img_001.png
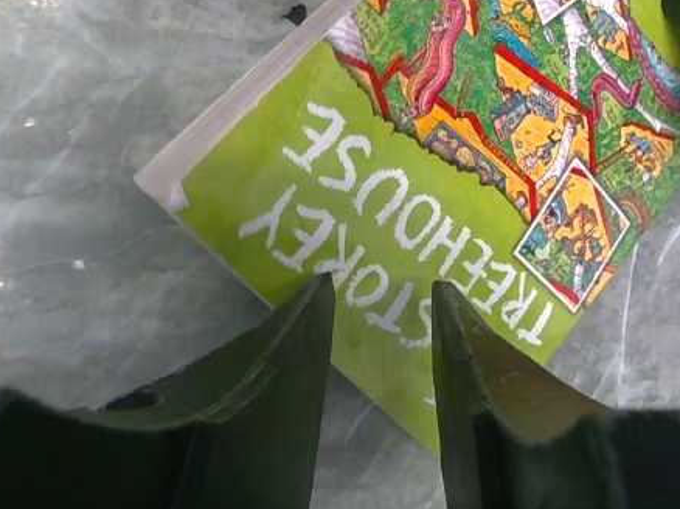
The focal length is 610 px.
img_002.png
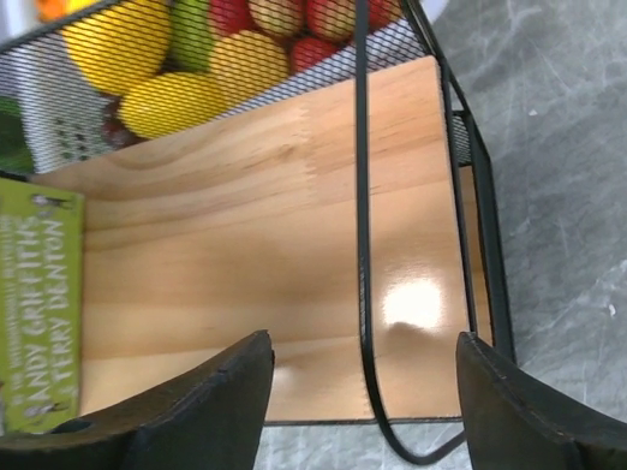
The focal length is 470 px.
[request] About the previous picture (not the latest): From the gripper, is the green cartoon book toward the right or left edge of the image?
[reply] right
